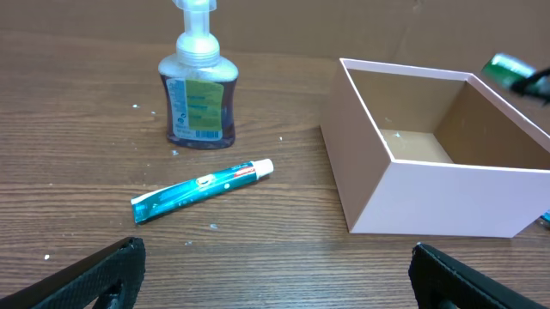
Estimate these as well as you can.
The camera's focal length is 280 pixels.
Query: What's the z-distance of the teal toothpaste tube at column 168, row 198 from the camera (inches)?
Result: 10.5 in
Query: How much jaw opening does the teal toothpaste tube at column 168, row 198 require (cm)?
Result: 2.2 cm
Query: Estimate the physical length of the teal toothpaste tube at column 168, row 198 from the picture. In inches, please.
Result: 5.7 in
